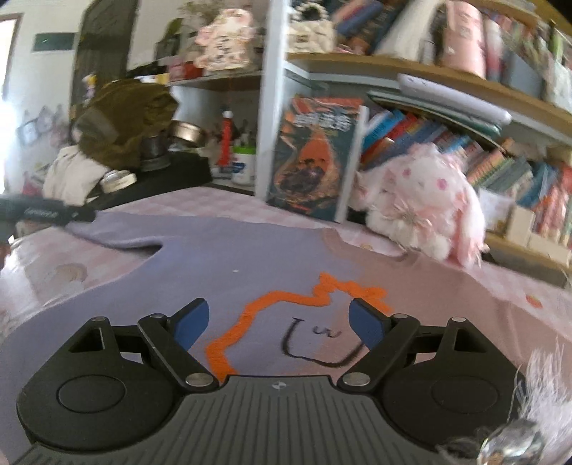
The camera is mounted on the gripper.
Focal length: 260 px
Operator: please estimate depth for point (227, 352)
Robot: 17.2 cm.
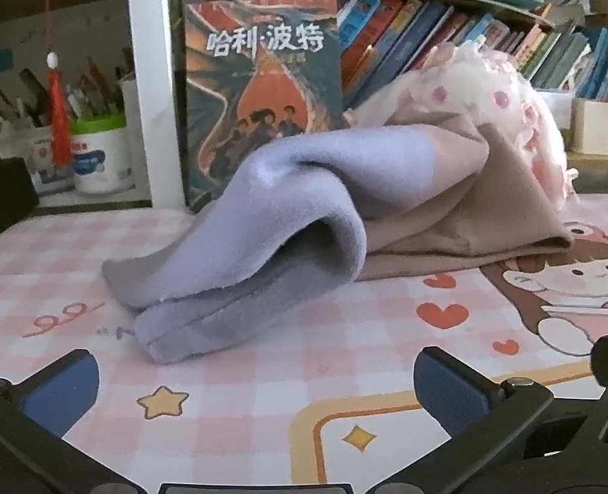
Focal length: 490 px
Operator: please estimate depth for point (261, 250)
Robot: 21.9 cm.
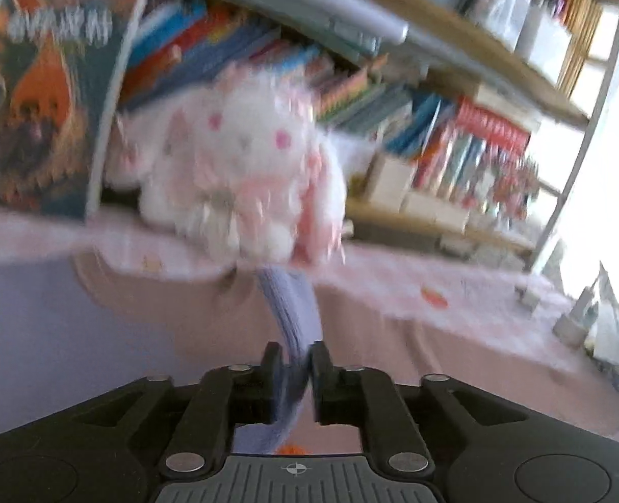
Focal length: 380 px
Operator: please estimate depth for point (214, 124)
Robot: 31.5 cm.
